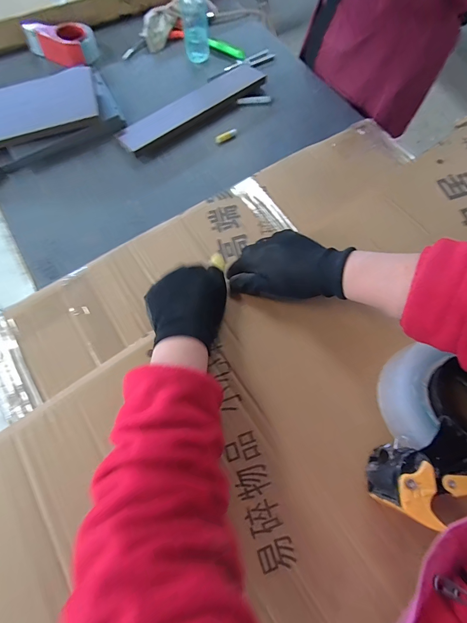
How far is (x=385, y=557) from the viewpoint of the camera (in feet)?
0.952

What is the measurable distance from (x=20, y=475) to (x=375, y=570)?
1.179ft

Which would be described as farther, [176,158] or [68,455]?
[176,158]

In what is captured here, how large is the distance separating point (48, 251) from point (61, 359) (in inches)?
12.85

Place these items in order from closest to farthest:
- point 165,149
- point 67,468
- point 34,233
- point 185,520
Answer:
1. point 185,520
2. point 67,468
3. point 34,233
4. point 165,149

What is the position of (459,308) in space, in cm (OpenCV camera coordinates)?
(18.2, -0.2, 24.6)

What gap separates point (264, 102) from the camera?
767 mm

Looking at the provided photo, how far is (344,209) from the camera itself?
47.6 centimetres

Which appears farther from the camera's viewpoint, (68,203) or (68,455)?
(68,203)

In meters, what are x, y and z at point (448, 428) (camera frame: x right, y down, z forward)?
(0.193, 0.105, 0.275)

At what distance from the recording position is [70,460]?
0.320 metres

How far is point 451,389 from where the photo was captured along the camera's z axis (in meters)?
0.345

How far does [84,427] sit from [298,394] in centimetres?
23.9

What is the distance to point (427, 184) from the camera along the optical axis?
1.416ft

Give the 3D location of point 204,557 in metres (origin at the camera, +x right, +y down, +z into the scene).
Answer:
(-0.019, 0.163, 0.202)

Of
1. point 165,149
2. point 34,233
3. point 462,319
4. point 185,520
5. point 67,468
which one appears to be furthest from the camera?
point 165,149

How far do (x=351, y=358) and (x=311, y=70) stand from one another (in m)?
0.822

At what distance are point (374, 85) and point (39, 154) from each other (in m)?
0.785

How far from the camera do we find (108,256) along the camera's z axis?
472mm

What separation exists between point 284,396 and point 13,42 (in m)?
1.167

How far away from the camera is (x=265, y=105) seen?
0.768 meters

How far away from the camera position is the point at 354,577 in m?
0.284

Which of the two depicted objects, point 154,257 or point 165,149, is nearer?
point 154,257
